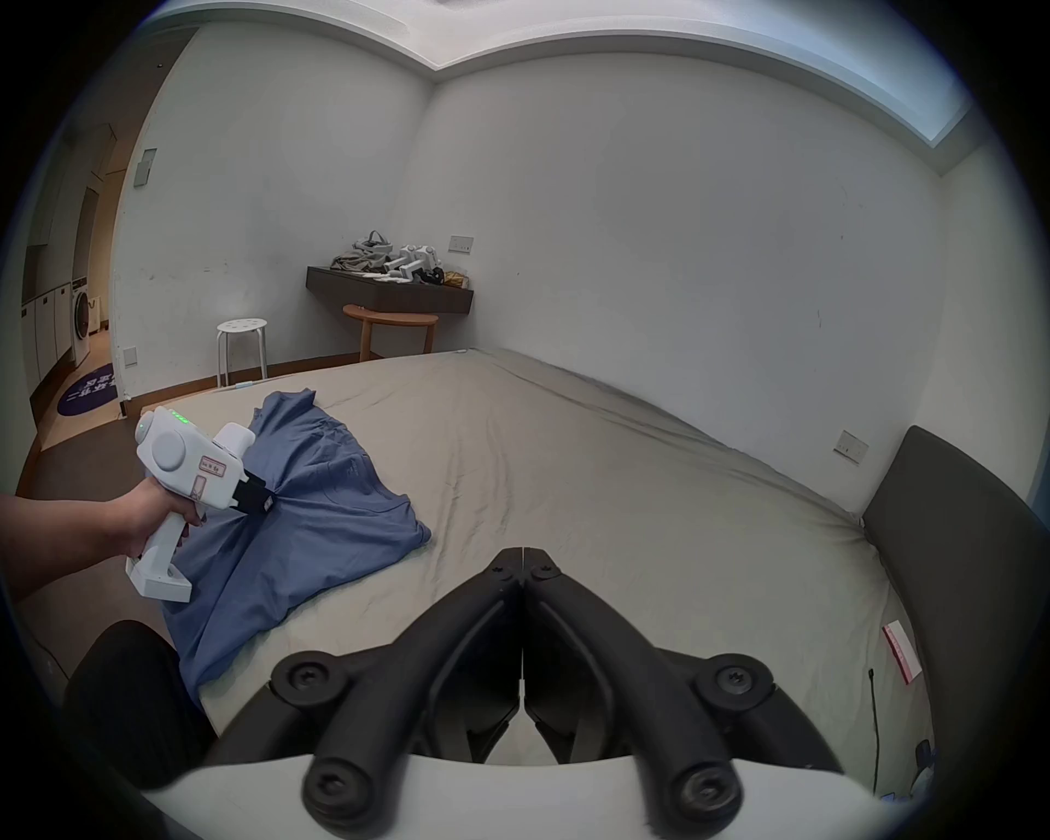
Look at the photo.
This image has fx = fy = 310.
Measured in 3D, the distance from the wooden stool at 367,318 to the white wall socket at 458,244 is 32.4 inches.
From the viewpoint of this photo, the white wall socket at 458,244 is 62.3 inches away.
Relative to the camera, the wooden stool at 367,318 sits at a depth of 42.7 inches.
